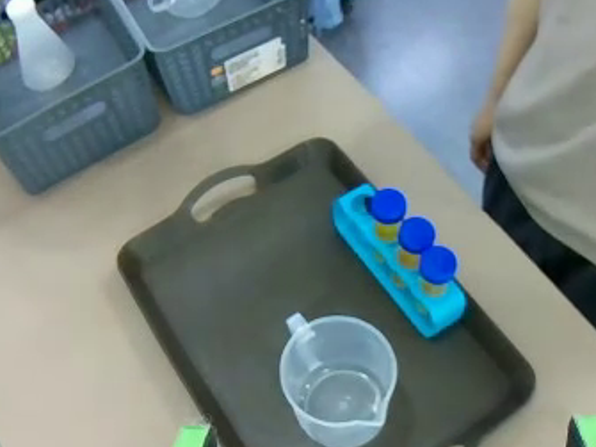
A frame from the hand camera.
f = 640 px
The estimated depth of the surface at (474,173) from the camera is 186.8 cm.
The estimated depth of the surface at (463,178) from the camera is 185.6 cm.
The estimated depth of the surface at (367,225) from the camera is 64.9 cm.
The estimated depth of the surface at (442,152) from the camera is 191.7 cm.
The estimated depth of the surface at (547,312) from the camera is 64.0 cm.
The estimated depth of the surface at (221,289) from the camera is 69.3 cm.
